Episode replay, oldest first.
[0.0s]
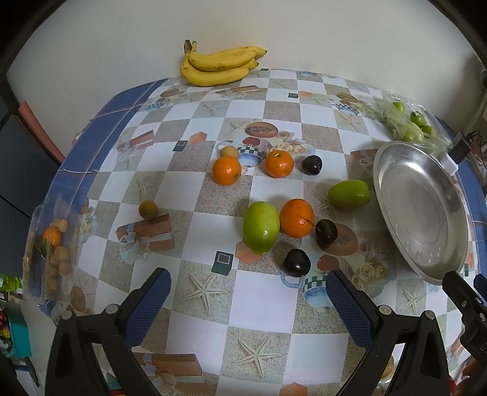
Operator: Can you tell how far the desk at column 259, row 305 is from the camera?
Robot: about 179 mm
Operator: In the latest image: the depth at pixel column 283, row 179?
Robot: about 241 mm
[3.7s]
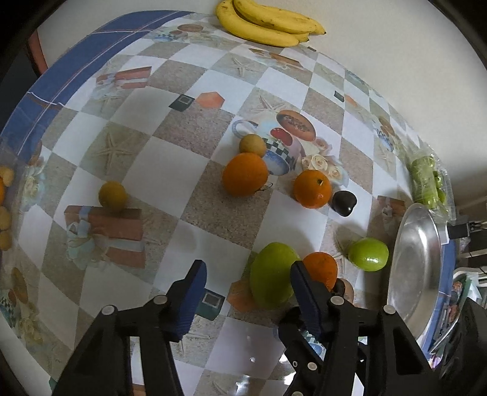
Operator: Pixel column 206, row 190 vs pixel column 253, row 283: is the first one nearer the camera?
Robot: no
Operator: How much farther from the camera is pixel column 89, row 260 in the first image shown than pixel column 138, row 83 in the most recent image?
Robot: 49 mm
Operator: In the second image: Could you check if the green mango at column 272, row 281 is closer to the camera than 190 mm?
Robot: yes
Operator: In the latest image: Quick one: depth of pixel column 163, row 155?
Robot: about 157 mm
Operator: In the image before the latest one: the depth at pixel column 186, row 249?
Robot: about 210 mm
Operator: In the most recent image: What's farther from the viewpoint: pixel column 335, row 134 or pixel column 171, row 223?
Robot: pixel column 335, row 134
